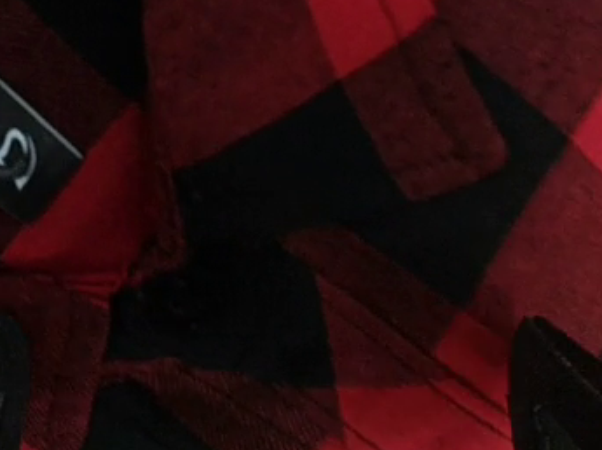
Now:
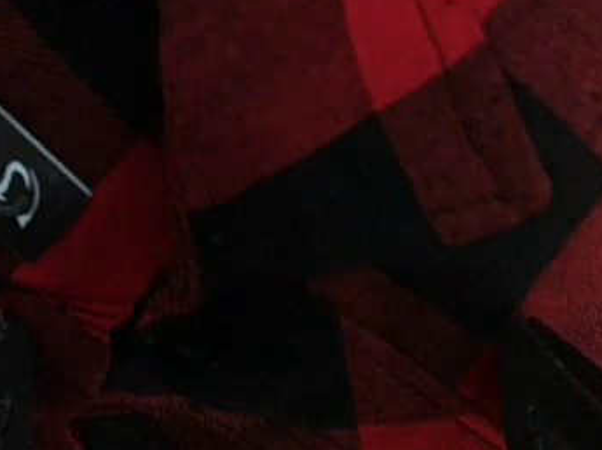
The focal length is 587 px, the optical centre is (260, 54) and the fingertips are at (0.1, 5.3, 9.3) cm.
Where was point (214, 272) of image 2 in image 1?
[198, 226]
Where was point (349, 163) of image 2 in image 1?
[318, 127]
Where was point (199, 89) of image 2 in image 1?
[178, 60]
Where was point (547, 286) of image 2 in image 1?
[512, 249]
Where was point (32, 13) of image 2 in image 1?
out of view
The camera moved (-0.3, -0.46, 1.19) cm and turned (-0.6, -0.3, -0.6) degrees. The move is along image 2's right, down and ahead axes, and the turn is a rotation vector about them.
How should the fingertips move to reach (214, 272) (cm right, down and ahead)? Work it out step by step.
Same point in image 1: (198, 226)
Lens distortion: too large to triangulate
Depth ~ 8.3 cm
Right of the camera ~ -0.7 cm
Down from the camera ~ 3.3 cm
Offset = (right, down, depth) - fingertips = (-0.7, 3.3, 8.3) - (0.1, 5.3, 9.3) = (-0.8, -2.0, -1.0) cm
Between the fingers? no
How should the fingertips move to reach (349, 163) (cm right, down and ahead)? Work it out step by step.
Same point in image 1: (318, 127)
Lens distortion: small
With the camera's turn undone = (318, 127) rotated by (0.6, 0.3, 0.6) degrees = (320, 121)
Disparity in y = 121 - 163 = -42 px
Pixels from centre = 121 - 54 = 67 px
Depth = (focal length * move down - pixels from centre * move ahead) / disparity = (587 * (-0.46) - 67 * 1.19) / (-42) = (-270.02 - 79.73) / (-42) = -349.75 / (-42) = 8.3 cm
Right of the camera = (x - centre x) * depth / focal length = (349 - 260) * 8.3 / 587 = 1.3 cm
Down from the camera = (y - centre y) * depth / focal length = (163 - 54) * 8.3 / 587 = 1.5 cm
Offset = (right, down, depth) - fingertips = (1.3, 1.5, 8.3) - (0.1, 5.3, 9.3) = (1.2, -3.8, -1.0) cm
Between the fingers? no
